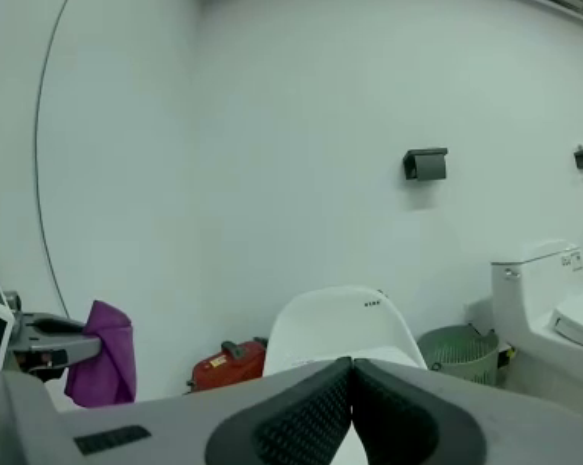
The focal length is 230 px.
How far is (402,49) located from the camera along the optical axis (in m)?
0.971

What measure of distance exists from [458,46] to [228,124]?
1368 millimetres

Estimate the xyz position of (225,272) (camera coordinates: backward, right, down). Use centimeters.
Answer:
(-112.7, -32.4, 18.8)

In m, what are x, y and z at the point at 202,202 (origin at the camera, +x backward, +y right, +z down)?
(-1.173, -0.451, -0.153)

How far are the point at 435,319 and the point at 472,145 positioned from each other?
2.888ft

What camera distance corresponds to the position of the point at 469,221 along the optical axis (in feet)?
2.819

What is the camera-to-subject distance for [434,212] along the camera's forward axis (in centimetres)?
90.4

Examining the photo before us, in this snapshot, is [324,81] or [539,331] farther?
[324,81]

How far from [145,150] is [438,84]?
4.632 feet

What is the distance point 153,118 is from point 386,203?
1123 millimetres

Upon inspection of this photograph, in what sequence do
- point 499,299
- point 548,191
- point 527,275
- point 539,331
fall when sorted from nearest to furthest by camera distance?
point 539,331
point 527,275
point 499,299
point 548,191

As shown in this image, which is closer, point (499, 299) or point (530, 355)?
point (530, 355)

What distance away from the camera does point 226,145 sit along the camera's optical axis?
3.800 ft

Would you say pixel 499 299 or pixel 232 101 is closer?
pixel 499 299

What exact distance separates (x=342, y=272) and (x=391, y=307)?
1.263 ft

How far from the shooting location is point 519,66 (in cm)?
79.1

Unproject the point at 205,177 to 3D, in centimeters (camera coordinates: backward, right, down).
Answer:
(-117.6, -44.2, -27.6)

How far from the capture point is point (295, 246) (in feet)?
3.447

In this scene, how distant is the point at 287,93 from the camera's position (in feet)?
3.604

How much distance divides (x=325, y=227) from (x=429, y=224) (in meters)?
0.475

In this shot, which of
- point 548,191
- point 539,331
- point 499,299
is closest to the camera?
point 539,331

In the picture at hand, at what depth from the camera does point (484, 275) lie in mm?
825

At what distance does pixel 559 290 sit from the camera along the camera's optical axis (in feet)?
1.491
